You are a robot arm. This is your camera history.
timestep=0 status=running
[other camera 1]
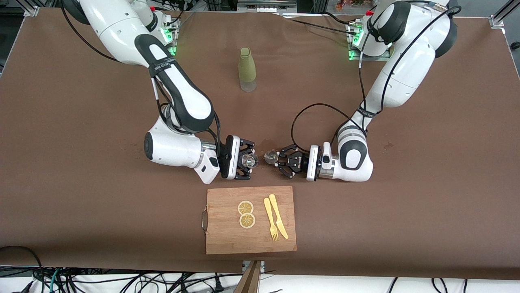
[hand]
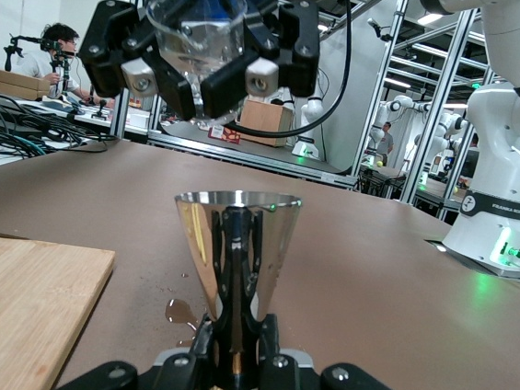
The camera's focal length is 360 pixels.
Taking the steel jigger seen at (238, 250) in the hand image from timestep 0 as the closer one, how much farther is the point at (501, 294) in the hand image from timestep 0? The range offset of the point at (501, 294) in the hand image from timestep 0 beyond the steel jigger seen at (238, 250) in the hand image from timestep 0 is 486 millimetres.
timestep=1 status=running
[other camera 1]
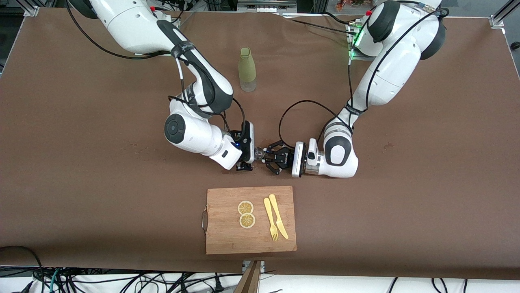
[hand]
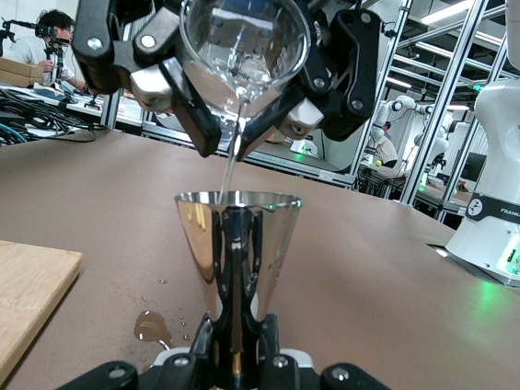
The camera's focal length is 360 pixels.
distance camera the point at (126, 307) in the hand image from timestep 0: From the lens, the point at (126, 307) in the hand image from timestep 0 is about 316 millimetres away.
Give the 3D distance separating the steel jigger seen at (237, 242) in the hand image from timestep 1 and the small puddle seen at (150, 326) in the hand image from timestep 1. The distance separating the steel jigger seen at (237, 242) in the hand image from timestep 1 and the small puddle seen at (150, 326) in the hand image from timestep 1 is roughly 207 millimetres.
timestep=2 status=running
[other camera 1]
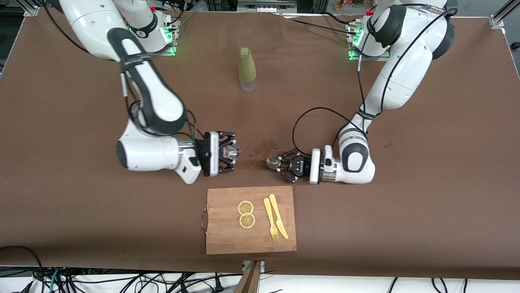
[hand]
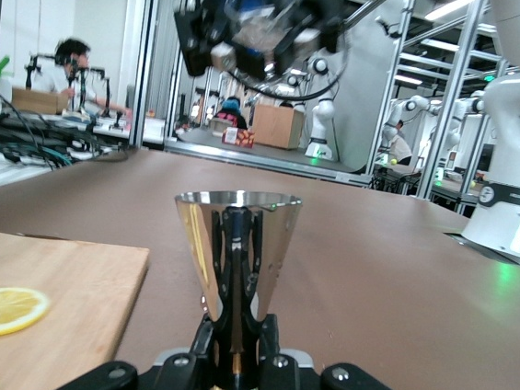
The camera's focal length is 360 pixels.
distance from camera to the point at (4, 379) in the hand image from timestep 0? The distance from the camera to the point at (4, 379) in the hand image from timestep 0 comes out to 195 millimetres.
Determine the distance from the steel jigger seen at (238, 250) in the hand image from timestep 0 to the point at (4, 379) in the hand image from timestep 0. The real-world distance between the steel jigger seen at (238, 250) in the hand image from timestep 0 and the point at (4, 379) in the hand image from timestep 0 is approximately 178 millimetres.
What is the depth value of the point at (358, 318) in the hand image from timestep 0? From where the picture was taken, the point at (358, 318) in the hand image from timestep 0 is about 402 millimetres away.
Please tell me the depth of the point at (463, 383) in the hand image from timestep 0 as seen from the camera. The depth at the point at (463, 383) in the hand image from timestep 0 is 323 millimetres.
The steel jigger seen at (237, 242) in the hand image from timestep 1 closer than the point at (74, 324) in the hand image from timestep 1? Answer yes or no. Yes
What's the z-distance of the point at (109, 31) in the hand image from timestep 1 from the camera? From the lens, the point at (109, 31) in the hand image from timestep 1 is about 172 millimetres away.
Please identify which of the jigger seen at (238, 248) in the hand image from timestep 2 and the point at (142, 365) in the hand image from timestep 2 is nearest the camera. The nearer to the camera, of the jigger seen at (238, 248) in the hand image from timestep 2 and the point at (142, 365) in the hand image from timestep 2, is the jigger seen at (238, 248) in the hand image from timestep 2.
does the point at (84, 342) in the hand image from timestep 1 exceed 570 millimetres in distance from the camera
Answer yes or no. No
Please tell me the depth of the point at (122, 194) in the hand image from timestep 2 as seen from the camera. The point at (122, 194) in the hand image from timestep 2 sits 686 millimetres from the camera.
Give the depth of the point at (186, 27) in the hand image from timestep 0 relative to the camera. The camera is separated from the point at (186, 27) in the hand image from timestep 0 by 217 millimetres.
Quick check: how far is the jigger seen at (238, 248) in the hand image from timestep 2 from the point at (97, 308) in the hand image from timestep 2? The distance of the jigger seen at (238, 248) in the hand image from timestep 2 from the point at (97, 308) in the hand image from timestep 2 is about 213 millimetres.
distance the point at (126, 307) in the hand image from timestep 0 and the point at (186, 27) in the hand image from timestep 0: distance from the point at (126, 307) in the hand image from timestep 0 to the point at (186, 27) in the hand image from timestep 0 is roughly 237 millimetres
